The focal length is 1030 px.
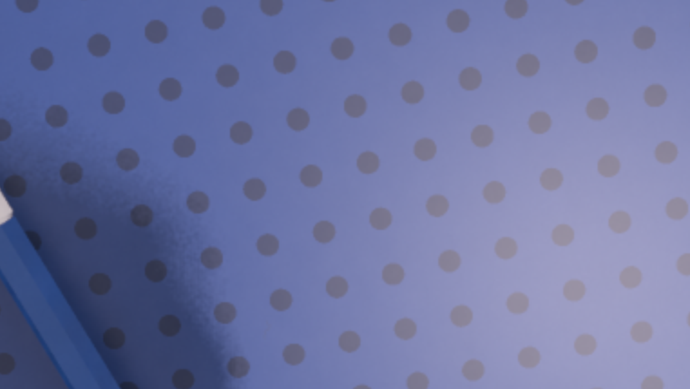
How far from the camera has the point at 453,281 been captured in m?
0.237

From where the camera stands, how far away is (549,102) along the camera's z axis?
23.4cm

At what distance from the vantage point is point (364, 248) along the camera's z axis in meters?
0.235

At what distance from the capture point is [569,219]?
0.780ft

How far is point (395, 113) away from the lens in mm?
231

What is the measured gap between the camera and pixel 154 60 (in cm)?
22.5

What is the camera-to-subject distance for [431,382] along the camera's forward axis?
0.788 ft
